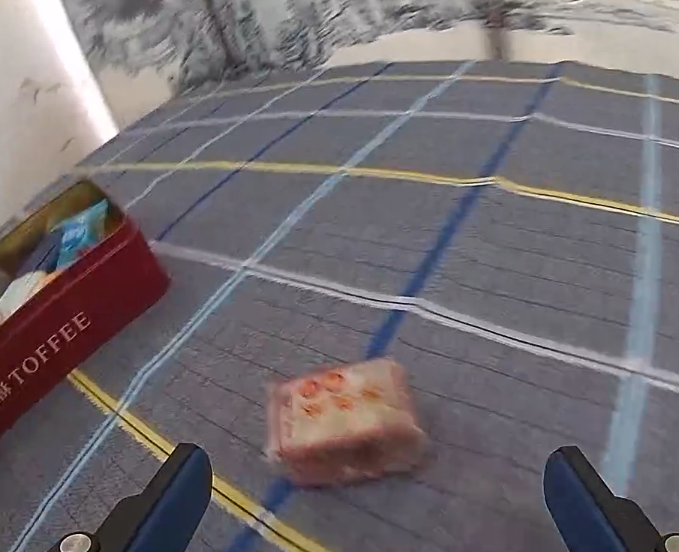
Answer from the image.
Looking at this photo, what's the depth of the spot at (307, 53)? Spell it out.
seventy-three centimetres
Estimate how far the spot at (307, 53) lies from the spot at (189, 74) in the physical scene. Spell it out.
thirty centimetres
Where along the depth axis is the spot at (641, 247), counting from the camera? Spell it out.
nineteen centimetres
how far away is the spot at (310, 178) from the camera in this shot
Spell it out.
thirty-three centimetres
